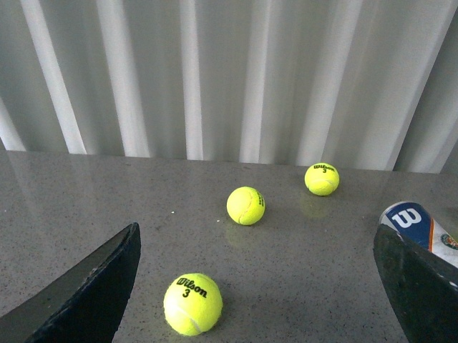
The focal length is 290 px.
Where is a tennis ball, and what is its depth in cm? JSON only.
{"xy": [193, 300], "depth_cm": 31.2}
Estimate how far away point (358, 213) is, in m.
0.561
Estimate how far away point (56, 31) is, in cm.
54.7
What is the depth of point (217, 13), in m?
0.541
